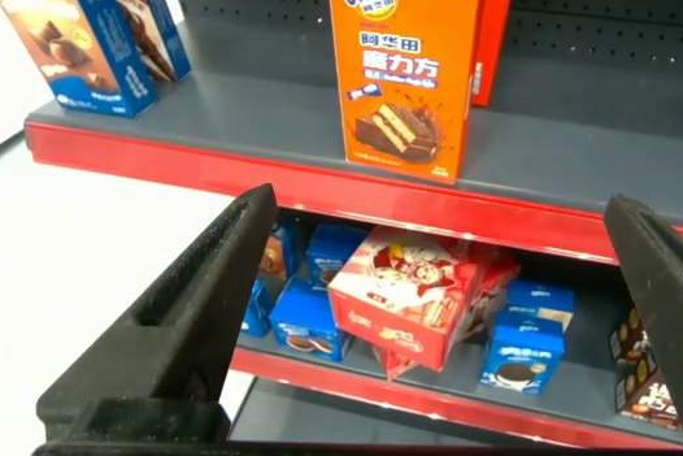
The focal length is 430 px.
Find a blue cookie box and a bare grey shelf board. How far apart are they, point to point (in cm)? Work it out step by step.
Blue cookie box: at (526, 341), depth ≈ 58.7 cm
Bare grey shelf board: at (590, 131), depth ≈ 42.9 cm
Gap in the image plane ≈ 25.4 cm
Depth gap = 58.7 − 42.9 = 15.8 cm
Distance = √(gap in the image plane² + depth gap²) = √(25.4² + 15.8²) = 29.9 cm
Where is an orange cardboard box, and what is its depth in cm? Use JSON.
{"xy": [404, 27], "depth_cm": 27.5}
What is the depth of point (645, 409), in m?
0.618
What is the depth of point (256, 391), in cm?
108.7
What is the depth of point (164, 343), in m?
0.075
